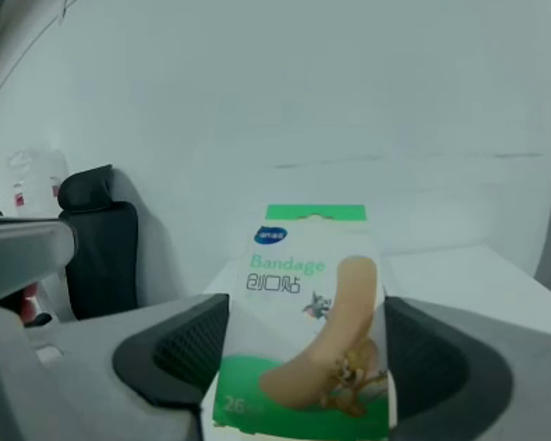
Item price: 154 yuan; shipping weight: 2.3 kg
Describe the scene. A gripper with dark pads holds a white and green bandage package with cartoon characters printed on it. Behind it are a plain pale wall and a white surface. A black chair-like object with a headrest stands at the left.
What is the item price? 154 yuan
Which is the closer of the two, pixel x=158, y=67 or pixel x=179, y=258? pixel x=158, y=67
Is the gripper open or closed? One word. Closed
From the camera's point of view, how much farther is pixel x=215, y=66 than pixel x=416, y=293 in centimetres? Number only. 13
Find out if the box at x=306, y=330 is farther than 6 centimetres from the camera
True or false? true
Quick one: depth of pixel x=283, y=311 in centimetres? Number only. 9
